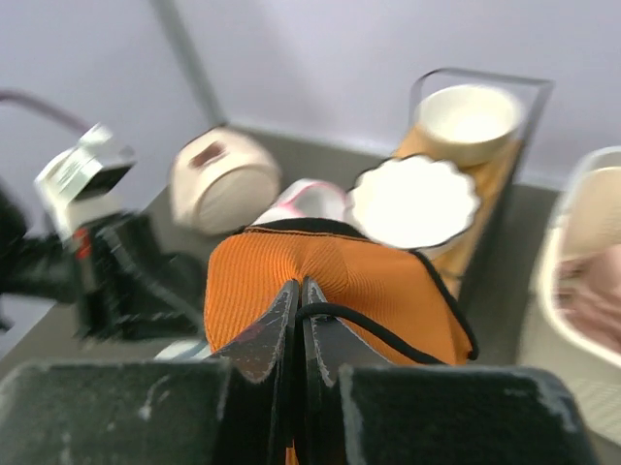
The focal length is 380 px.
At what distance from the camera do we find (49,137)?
2.219ft

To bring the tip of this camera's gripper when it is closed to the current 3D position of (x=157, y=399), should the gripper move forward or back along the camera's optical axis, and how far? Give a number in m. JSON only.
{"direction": "back", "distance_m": 0.117}

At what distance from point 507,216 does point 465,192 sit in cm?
27.6

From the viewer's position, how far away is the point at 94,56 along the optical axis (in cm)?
70.6

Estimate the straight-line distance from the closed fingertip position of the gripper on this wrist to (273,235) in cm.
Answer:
2.9

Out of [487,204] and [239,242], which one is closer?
[239,242]

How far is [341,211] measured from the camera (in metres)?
0.627

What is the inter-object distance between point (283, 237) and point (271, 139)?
78.5cm

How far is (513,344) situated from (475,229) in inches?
8.21

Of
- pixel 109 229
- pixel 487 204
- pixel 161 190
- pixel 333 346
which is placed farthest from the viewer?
pixel 161 190

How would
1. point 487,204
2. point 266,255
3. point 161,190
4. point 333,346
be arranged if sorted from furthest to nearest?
point 161,190
point 487,204
point 266,255
point 333,346

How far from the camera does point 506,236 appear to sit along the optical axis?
60.8cm

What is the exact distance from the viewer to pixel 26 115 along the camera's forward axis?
2.094 ft

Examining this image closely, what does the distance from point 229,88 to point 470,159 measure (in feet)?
2.156

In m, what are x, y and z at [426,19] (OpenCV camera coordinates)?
(0.177, -0.330, 0.574)

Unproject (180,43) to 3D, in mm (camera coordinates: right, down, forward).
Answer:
(-288, -430, 839)

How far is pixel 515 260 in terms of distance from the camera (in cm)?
57.9

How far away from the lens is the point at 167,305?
12.17 inches

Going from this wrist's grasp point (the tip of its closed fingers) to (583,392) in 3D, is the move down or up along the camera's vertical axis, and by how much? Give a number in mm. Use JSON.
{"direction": "down", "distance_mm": 135}

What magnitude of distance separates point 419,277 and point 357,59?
604mm

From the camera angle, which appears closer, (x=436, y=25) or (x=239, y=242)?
(x=239, y=242)

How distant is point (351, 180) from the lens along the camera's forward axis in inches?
30.04

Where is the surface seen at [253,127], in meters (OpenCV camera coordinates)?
(-0.143, -0.275, 0.961)

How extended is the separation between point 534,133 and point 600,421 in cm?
43.6

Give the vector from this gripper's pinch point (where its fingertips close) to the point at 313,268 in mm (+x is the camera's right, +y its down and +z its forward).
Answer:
(5, -7, 5)

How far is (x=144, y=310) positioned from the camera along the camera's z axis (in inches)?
12.19
